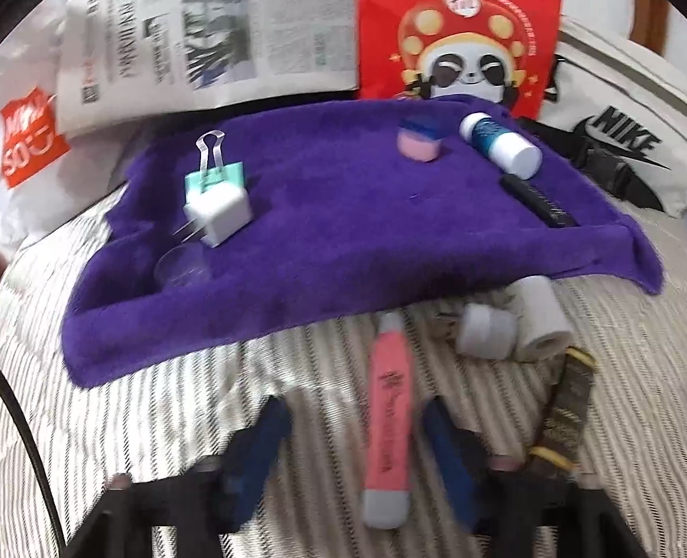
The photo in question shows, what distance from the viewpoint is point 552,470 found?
0.085 meters

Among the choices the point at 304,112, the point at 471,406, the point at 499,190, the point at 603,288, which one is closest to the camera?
the point at 471,406

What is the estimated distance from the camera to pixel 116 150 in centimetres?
23.8

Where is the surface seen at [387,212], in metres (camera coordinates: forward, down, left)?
(0.194, -0.042, -0.027)

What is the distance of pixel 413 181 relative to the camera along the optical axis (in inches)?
8.69

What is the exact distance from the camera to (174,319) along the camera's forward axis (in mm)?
114

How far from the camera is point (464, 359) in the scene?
0.431ft

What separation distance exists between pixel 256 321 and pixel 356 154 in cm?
17.6

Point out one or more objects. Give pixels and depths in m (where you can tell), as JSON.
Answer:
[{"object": "dark gold-banded tube", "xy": [568, 403], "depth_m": 0.104}, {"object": "mint binder clip", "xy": [213, 174], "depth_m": 0.205}, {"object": "clear cup", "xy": [182, 269]}, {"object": "purple towel", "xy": [349, 243]}, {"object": "striped bedcover", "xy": [154, 428], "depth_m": 0.111}, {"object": "white roll", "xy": [545, 320], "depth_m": 0.114}]

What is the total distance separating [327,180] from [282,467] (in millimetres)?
186

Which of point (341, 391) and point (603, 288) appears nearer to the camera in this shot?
point (341, 391)

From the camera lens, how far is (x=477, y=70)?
0.258 m

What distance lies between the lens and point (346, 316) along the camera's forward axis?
147mm

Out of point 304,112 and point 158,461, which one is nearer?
point 158,461

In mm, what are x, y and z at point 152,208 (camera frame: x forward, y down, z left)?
(184, -52, 129)

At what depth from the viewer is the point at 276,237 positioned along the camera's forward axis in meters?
0.181

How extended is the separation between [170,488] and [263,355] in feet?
0.259

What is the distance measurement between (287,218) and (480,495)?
0.573ft
